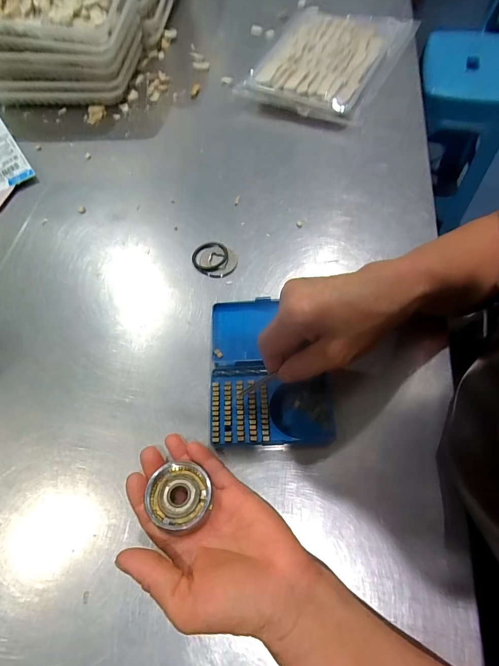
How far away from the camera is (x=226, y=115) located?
0.533 meters

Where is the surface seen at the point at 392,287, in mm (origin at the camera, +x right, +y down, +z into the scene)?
(98, -30, 238)

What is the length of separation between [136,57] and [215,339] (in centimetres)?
56.9

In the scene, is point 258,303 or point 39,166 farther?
point 39,166

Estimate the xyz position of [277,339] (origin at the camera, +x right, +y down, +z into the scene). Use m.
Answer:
(0.020, 0.005, 0.246)

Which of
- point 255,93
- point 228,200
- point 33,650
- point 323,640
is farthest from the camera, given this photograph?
point 255,93

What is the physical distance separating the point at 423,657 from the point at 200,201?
18.58 inches

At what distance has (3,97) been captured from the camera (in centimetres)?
55.9

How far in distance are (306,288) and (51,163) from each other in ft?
1.490

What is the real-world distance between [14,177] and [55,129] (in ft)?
0.413

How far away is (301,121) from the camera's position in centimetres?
50.0

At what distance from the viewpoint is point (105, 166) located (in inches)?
19.18

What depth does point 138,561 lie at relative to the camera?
208 mm

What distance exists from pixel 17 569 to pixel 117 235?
347 mm

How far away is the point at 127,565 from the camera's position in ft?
0.679

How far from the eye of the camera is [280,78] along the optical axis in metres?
0.517

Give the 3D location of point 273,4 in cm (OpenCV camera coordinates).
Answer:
(5.1, -70.8, 76.9)

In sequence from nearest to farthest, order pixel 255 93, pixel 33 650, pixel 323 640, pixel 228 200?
1. pixel 323 640
2. pixel 33 650
3. pixel 228 200
4. pixel 255 93

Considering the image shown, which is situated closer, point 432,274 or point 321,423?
point 432,274

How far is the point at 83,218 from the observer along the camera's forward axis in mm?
442

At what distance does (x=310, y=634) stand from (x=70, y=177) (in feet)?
1.833

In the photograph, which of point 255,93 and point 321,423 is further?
point 255,93

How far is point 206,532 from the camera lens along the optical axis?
9.64 inches
